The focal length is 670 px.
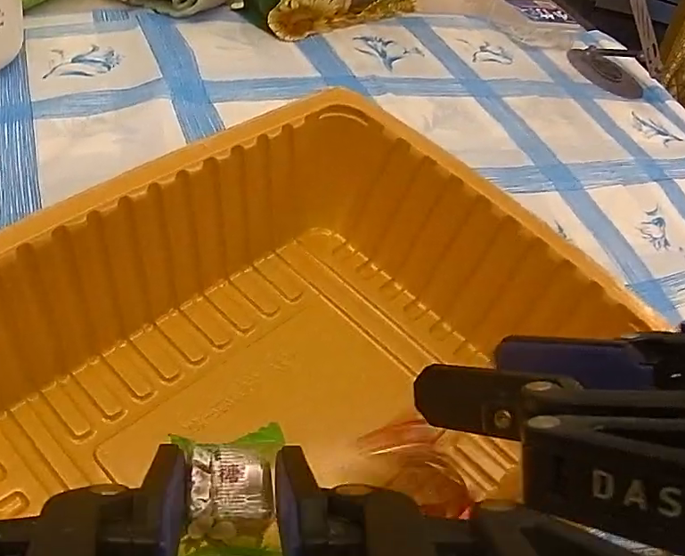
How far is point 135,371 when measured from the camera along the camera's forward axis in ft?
0.866

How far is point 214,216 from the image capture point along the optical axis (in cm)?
28.7

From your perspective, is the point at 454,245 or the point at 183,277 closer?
the point at 183,277

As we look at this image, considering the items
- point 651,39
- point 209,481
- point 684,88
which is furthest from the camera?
point 684,88

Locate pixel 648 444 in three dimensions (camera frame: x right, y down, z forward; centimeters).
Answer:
(6.2, 3.2, 12.0)

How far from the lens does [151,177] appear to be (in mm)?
254

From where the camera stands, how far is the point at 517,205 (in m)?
0.298

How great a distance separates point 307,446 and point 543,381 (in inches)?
4.70

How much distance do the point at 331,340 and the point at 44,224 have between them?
0.451ft

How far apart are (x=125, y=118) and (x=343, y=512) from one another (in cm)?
33.6

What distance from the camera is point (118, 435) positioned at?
0.242m

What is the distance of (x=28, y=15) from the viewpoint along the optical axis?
45.3cm

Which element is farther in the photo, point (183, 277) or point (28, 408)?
point (183, 277)

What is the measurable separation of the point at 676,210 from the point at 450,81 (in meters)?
0.205

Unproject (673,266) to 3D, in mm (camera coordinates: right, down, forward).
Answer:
(229, -9, 416)

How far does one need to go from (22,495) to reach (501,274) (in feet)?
0.735

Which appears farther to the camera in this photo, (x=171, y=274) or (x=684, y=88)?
(x=684, y=88)

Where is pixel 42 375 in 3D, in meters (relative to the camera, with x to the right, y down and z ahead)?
(-0.119, 0.039, 0.244)

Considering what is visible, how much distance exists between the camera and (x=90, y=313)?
0.253 m

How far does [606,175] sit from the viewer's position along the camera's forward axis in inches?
18.48

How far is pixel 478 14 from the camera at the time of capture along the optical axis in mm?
631

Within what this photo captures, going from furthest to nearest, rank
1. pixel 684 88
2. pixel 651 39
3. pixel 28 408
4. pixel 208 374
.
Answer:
1. pixel 684 88
2. pixel 651 39
3. pixel 208 374
4. pixel 28 408

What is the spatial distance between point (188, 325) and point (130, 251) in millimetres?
47
